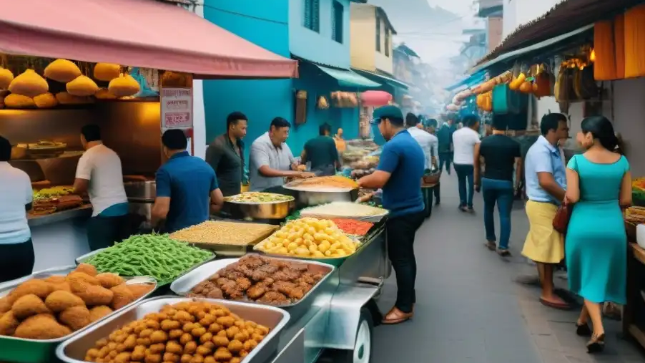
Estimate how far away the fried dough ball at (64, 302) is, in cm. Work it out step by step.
Endpoints: (46, 306), (79, 297)
Physical size ≈ 17.3 cm
Size in pixels = √((79 − 46)² + (306 − 297)²) = 34 px
Focal length ≈ 580 px
Distance = focal length × physical size / size in pixels = 580 × 17.3 / 34 = 295.1 cm
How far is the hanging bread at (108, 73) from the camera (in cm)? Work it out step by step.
Endpoints: (93, 72), (120, 72)
Physical size ≈ 31.8 cm
Size in pixels = 120 − 93 = 27 px
Distance = focal length × physical size / size in pixels = 580 × 31.8 / 27 = 683.1 cm
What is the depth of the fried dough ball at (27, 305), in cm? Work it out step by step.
Endpoints: (10, 310), (43, 301)
Physical size ≈ 16.9 cm
Size in pixels = √((43 − 10)² + (310 − 301)²) = 34 px
Distance = focal length × physical size / size in pixels = 580 × 16.9 / 34 = 288.3 cm
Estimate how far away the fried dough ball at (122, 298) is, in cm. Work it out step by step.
Endpoints: (110, 304), (133, 294)
Physical size ≈ 14.4 cm
Size in pixels = √((133 − 110)² + (304 − 294)²) = 25 px
Distance = focal length × physical size / size in pixels = 580 × 14.4 / 25 = 334.1 cm
